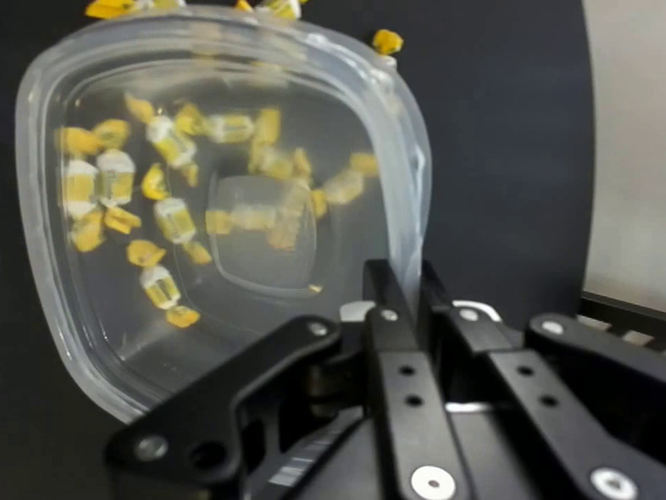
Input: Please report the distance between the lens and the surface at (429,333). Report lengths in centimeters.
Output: 14.1
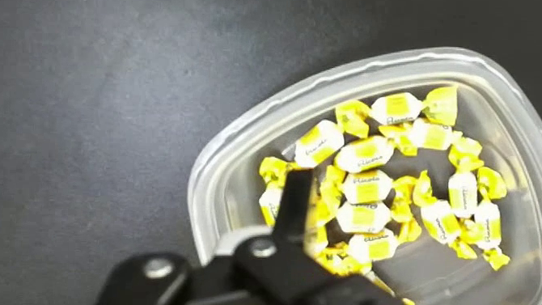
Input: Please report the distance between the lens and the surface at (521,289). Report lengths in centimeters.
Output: 29.4
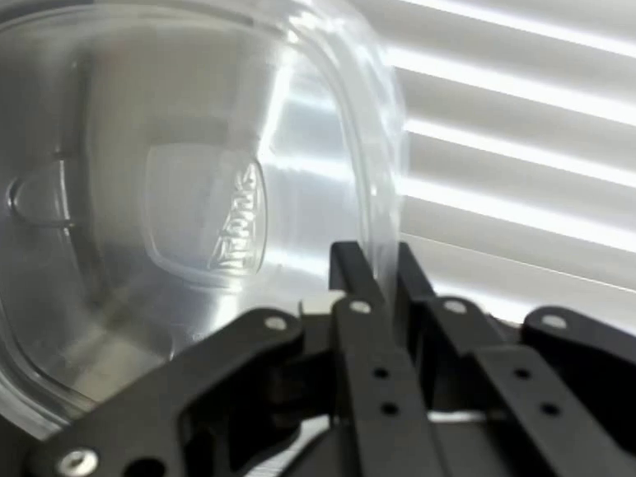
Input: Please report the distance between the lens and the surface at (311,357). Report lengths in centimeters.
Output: 12.1
